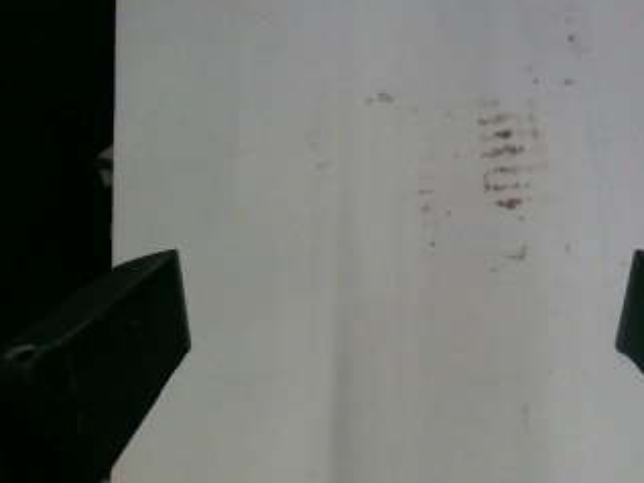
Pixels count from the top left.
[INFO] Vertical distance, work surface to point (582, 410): 0 millimeters
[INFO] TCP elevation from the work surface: 151 millimeters
